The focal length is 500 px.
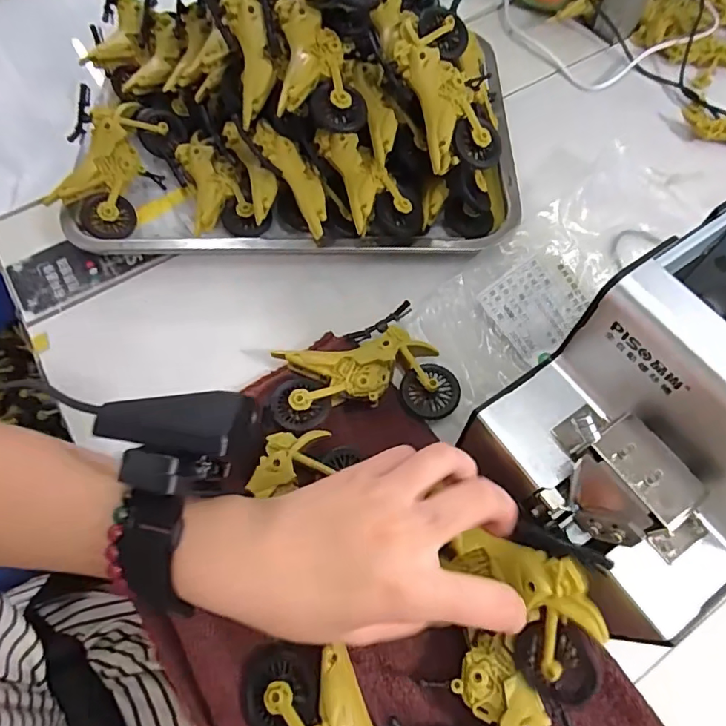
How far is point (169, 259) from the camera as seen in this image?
1.260 ft

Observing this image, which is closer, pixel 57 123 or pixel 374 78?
pixel 374 78

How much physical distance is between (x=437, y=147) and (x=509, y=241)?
83 mm

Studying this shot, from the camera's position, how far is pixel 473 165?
1.171ft

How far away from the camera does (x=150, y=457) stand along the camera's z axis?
21.4 centimetres

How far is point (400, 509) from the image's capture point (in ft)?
0.719

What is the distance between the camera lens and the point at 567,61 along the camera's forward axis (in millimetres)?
484

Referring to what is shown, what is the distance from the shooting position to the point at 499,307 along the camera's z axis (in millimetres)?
350

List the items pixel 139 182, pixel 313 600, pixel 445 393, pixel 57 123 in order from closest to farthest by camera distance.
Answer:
pixel 313 600 → pixel 445 393 → pixel 139 182 → pixel 57 123

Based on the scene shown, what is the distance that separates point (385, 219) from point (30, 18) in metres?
0.819

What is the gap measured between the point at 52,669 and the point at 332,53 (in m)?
0.453

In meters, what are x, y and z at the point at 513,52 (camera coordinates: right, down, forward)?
(0.147, -0.302, 0.486)

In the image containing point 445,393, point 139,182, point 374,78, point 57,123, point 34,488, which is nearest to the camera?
point 34,488

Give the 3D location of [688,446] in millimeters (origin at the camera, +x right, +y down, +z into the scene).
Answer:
(151, 39, 227)

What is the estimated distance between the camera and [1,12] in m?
0.792

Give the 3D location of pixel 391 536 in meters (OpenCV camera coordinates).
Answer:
(0.012, 0.075, 0.212)

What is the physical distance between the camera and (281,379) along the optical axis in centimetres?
33.3

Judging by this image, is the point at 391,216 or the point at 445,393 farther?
the point at 391,216

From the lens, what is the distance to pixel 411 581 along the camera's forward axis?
20.6 centimetres

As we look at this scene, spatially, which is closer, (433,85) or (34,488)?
(34,488)

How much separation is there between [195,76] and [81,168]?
0.115 m

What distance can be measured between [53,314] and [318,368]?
0.208 m

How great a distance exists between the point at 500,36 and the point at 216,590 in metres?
0.542
